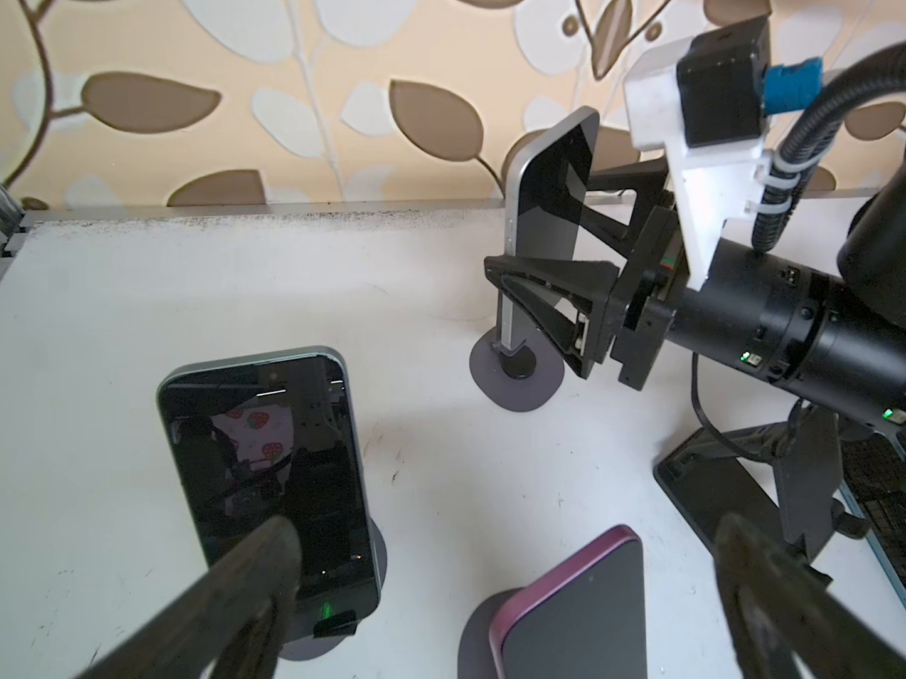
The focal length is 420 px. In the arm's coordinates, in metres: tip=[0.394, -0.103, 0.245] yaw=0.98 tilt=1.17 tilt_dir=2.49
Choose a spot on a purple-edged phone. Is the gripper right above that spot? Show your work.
Purple-edged phone: pixel (566, 630)
Spot straight below the gripper: (449, 634)
Gap right in the picture ≈ 0.040 m
Gap up in the picture ≈ -0.007 m
Picture right, in the arm's axes = (cos(yaw), sin(yaw)) = (cos(0.98), sin(0.98)) = (0.557, 0.830)
Picture up, in the arm's axes = (-sin(yaw), cos(yaw)) = (-0.830, 0.557)
Move = gap right · picture right + gap up · picture up = 0.040 · (0.557, 0.830) + (-0.007) · (-0.830, 0.557) = (0.028, 0.029) m
Target = tip + move = (0.394, -0.103) + (0.028, 0.029) = (0.422, -0.074) m
Length of the move = √(0.028² + 0.029²) = 0.040 m
Lined up (within 0.02 m)? 0.040 ≥ 0.02, so no
